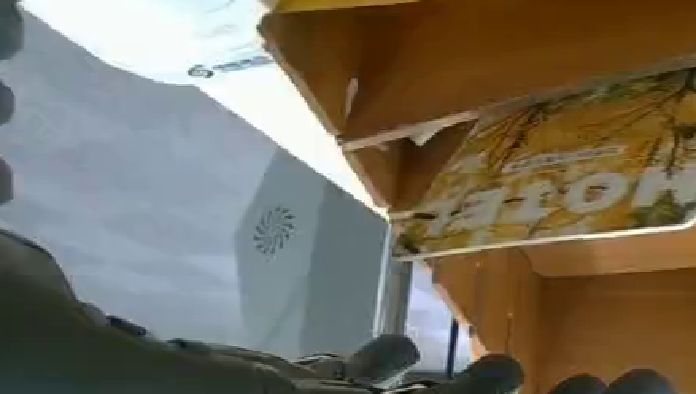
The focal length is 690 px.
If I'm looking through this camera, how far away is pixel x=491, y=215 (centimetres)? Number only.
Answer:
10.9
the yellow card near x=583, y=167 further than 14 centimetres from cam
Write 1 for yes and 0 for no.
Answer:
0
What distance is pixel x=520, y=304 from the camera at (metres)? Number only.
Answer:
0.231
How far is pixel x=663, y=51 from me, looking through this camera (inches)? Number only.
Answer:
4.7
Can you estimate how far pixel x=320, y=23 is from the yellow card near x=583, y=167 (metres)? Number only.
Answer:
0.084
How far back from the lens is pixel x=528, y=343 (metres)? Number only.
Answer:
0.232
